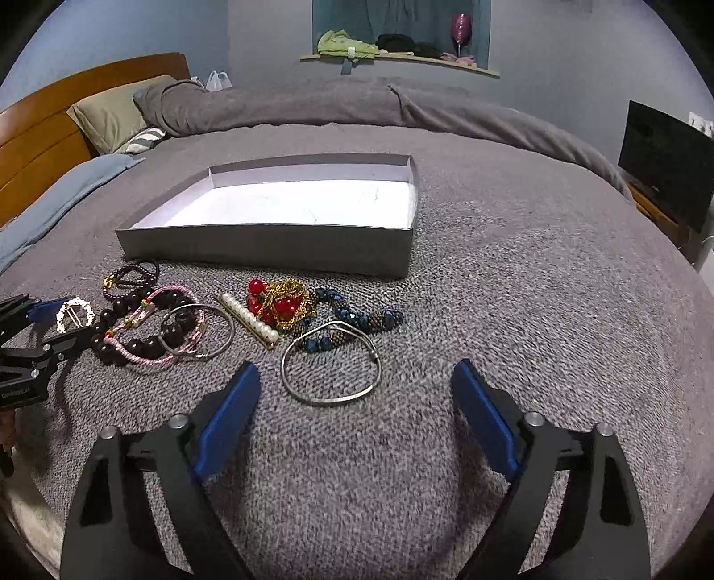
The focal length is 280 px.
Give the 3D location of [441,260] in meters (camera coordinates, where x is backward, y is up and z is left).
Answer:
(-0.189, 0.023, -0.063)

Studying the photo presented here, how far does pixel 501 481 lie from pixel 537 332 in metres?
0.088

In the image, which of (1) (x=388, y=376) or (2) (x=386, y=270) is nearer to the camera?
(1) (x=388, y=376)

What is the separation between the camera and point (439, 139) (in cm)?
53.4

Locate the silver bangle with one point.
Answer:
[331,367]

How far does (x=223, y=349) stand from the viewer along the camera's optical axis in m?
0.135

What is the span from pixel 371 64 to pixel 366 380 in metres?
2.390

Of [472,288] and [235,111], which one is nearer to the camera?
[472,288]

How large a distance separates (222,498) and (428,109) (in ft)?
2.676

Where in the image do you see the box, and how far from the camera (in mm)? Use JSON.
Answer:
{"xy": [267, 243], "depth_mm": 173}

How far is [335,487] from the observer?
0.094 meters

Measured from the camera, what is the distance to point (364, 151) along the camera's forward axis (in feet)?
1.446

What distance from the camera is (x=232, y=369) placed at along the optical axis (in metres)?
0.123

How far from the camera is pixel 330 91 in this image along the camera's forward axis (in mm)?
670

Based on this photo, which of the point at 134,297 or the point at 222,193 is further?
the point at 222,193

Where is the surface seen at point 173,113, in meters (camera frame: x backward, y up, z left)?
(-0.740, 0.714, 0.715)

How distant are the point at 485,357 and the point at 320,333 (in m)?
0.089

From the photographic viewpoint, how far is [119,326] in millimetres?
138

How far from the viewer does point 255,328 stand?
0.477 feet
